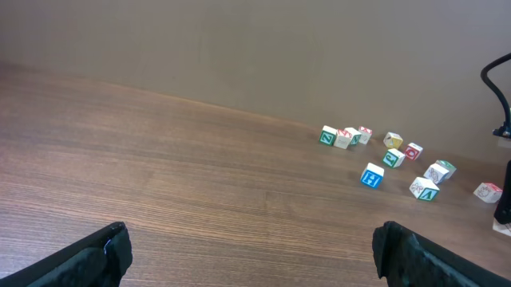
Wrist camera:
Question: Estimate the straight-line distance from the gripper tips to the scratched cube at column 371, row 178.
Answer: about 0.420 m

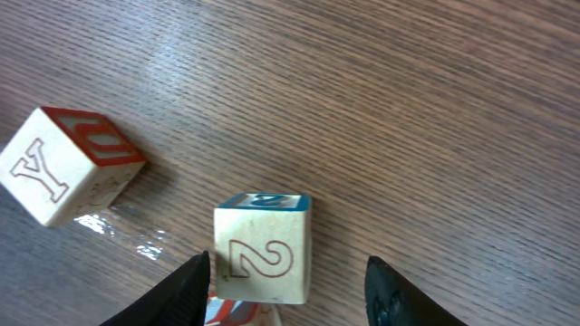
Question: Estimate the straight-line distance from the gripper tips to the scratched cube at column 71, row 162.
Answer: about 0.080 m

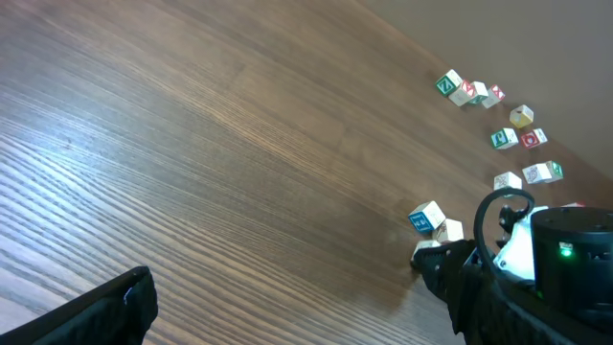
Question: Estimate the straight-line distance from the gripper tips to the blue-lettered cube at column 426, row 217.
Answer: about 0.347 m

